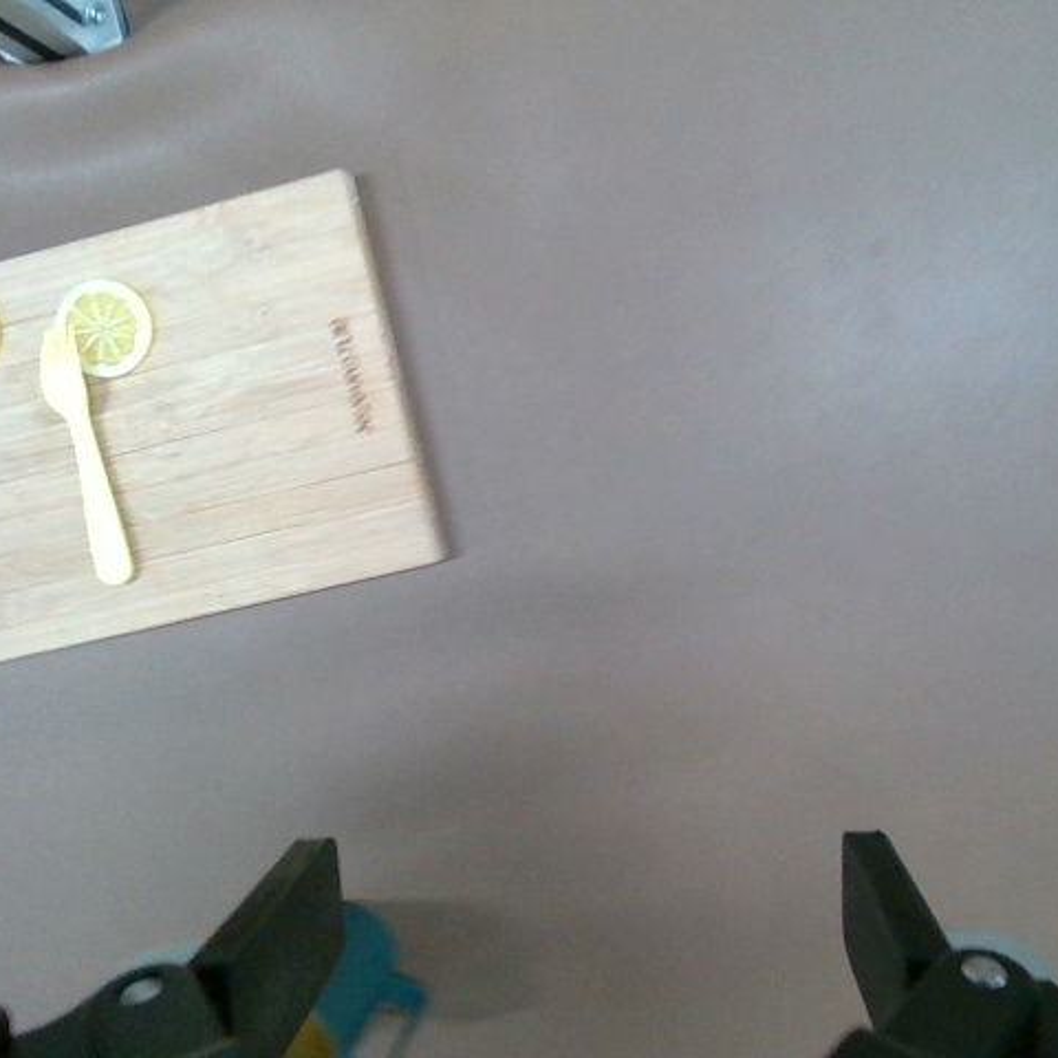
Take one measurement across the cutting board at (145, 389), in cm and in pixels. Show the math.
Real size ≈ 23.4 cm
Opposite edges: (110, 235), (198, 615)
Size in pixels = √((198 - 110)² + (615 - 235)²) = 390 px
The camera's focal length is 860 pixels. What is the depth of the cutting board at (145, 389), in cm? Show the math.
Distance = focal length × real size / size in pixels = 860 × 23.4 / 390 = 51.6 cm
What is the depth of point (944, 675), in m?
0.514
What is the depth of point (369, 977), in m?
0.518
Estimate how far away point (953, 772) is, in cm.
51.9
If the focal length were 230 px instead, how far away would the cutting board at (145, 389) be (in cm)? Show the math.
Distance = focal length × real size / size in pixels = 230 × 23.4 / 390 = 13.8 cm
